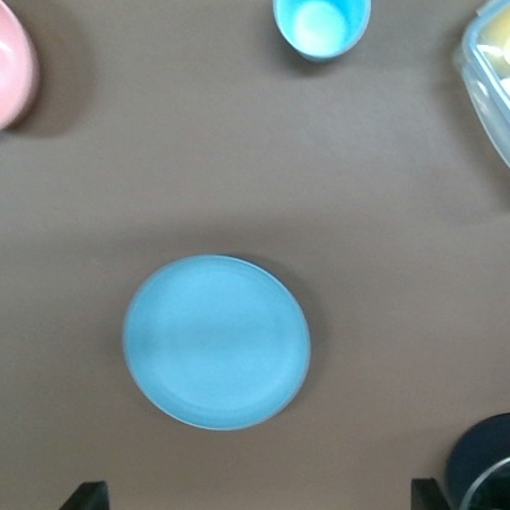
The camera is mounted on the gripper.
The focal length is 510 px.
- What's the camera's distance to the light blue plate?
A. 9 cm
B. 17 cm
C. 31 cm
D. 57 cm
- D.
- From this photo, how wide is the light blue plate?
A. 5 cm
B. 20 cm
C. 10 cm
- B.
